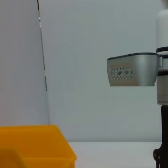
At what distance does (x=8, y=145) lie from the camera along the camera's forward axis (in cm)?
56.4

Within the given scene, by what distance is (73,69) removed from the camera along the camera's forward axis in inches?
34.05

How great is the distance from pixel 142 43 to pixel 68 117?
306 millimetres

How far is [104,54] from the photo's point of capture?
0.832 meters

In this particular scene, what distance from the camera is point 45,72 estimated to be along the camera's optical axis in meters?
0.892

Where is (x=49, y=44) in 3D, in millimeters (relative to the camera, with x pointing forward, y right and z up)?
(879, -104, 119)

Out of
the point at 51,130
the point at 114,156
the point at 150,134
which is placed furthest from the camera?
the point at 150,134

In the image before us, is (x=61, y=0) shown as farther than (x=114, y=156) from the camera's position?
Yes

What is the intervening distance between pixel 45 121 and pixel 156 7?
1.486 ft

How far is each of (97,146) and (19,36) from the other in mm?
362

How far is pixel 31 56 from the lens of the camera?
0.827 m

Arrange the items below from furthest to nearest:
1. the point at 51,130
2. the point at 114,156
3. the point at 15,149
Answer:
the point at 114,156 → the point at 51,130 → the point at 15,149

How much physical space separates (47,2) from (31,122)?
0.348 m

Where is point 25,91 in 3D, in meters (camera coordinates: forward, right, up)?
(0.791, -0.156, -0.021)

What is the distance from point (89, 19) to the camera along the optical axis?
835mm

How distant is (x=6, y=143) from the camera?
0.565 meters

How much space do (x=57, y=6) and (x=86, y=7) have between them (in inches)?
3.51

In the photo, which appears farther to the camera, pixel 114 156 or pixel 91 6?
pixel 91 6

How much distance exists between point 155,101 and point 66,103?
10.28 inches

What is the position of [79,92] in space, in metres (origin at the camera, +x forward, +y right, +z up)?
(0.866, -0.014, -0.026)

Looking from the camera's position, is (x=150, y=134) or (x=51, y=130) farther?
(x=150, y=134)

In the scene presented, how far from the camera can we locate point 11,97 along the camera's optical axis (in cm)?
72.9

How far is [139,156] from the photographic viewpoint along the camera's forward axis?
69.4cm
